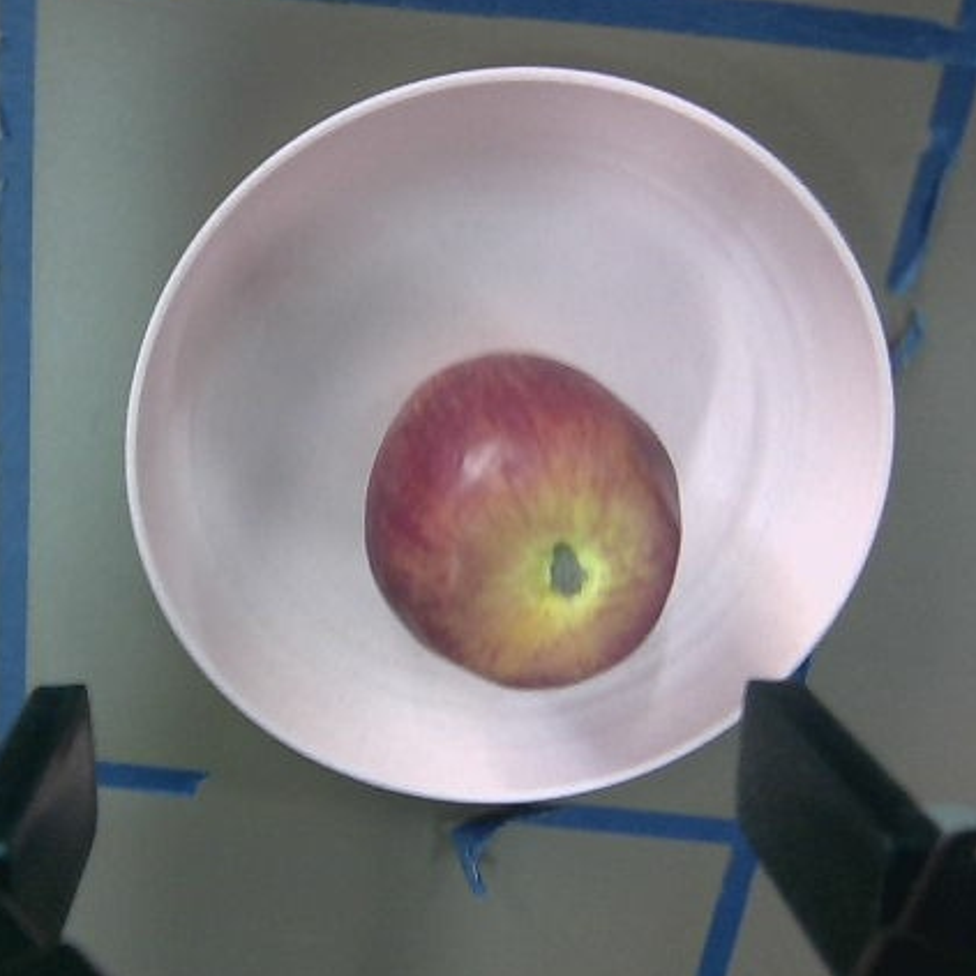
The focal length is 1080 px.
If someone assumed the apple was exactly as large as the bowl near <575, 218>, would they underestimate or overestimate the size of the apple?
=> Overestimate
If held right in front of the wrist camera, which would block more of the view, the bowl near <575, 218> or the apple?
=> The bowl
